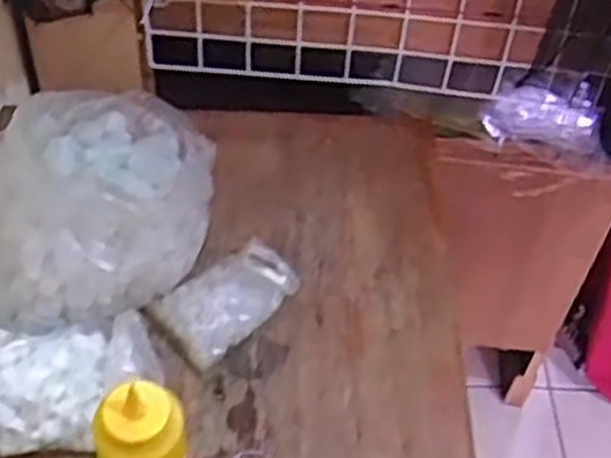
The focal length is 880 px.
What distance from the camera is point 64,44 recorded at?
1003 mm

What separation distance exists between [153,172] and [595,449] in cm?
106.3

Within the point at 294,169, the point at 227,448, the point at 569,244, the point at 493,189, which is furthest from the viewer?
the point at 569,244

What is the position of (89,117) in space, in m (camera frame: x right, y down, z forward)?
(-0.206, -0.106, 0.834)

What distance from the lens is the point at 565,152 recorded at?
1079 millimetres

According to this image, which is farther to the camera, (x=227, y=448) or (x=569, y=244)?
(x=569, y=244)

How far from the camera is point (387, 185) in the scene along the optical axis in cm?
91.6

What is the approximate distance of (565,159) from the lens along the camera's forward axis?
42.79 inches

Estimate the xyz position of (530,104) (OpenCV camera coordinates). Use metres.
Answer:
(0.273, -0.151, 1.075)

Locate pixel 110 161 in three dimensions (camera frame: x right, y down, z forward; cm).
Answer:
(-18.3, -6.3, 82.3)

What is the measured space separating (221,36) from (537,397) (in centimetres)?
92.9

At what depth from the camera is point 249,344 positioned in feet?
2.71

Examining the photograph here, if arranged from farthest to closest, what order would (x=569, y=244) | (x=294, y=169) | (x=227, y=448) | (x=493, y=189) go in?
(x=569, y=244), (x=493, y=189), (x=294, y=169), (x=227, y=448)

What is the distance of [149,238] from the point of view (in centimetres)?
75.1

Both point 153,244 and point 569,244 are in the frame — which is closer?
point 153,244

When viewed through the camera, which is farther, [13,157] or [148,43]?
[148,43]

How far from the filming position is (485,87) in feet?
3.37

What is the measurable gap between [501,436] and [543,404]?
93mm

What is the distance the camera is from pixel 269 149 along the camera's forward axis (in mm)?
940

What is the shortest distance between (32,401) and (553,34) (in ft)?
2.12

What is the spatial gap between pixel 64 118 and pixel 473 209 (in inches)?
22.99

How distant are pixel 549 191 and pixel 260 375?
53.9 cm

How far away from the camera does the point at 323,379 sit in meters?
0.79
